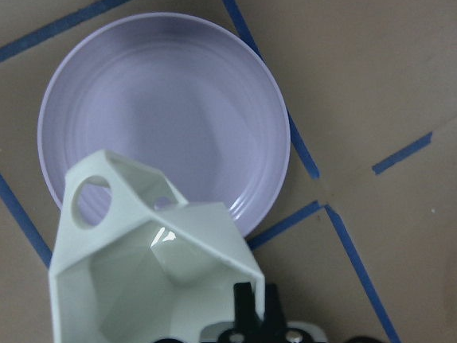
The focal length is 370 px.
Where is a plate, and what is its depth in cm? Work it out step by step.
Pixel: (163, 89)
Opposite edges: (44, 98), (289, 136)
Span in the image = sqrt((289 - 44)**2 + (136 - 98)**2) = 248 px
Real span ~ 19.8 cm
Distance = focal length * real span / span in the image = 370 * 19.8 / 248 = 29.5 cm
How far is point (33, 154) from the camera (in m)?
0.300
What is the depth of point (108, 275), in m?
0.178
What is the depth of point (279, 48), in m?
0.334
